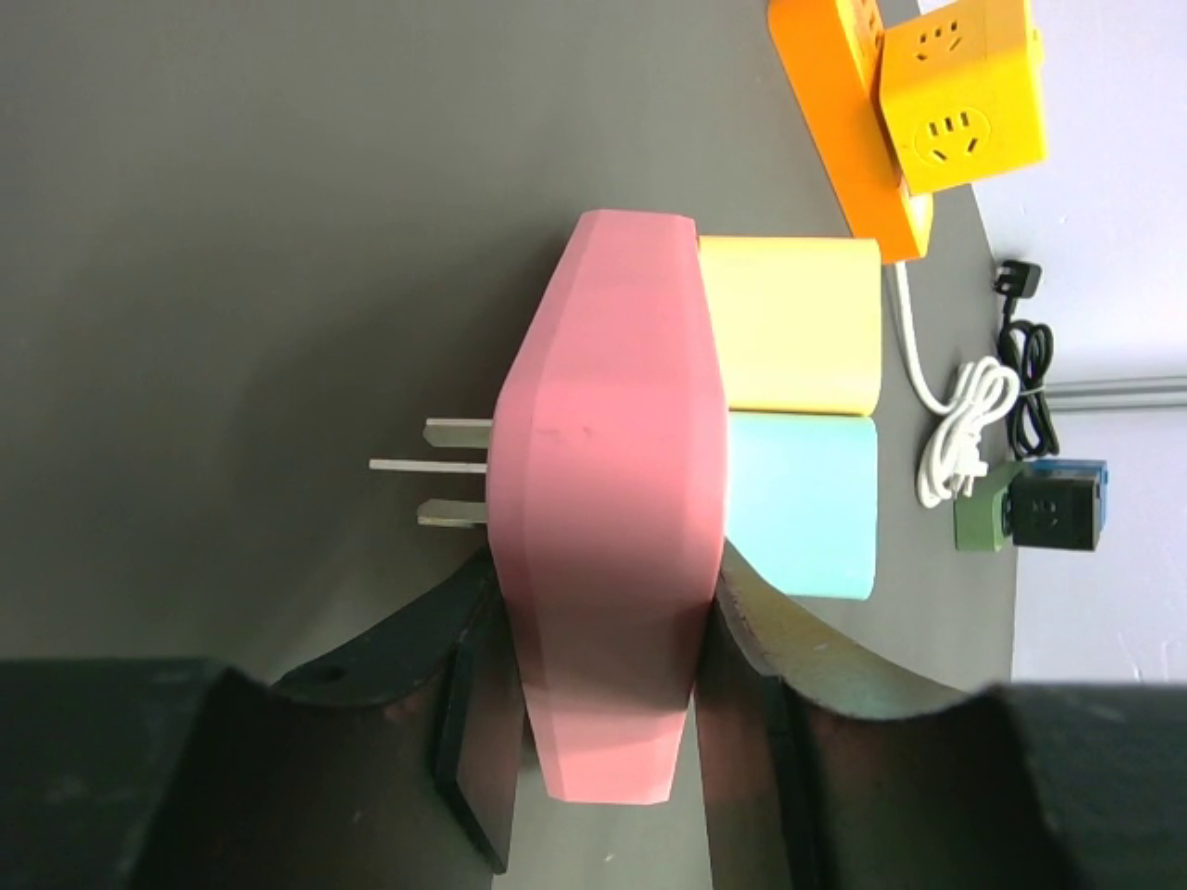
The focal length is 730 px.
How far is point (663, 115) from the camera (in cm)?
24.5
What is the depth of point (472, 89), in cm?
17.8
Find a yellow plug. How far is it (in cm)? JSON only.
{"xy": [961, 101], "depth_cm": 30.3}
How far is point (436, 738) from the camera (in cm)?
6.6
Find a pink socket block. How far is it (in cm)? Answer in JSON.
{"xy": [607, 436], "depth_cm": 9.4}
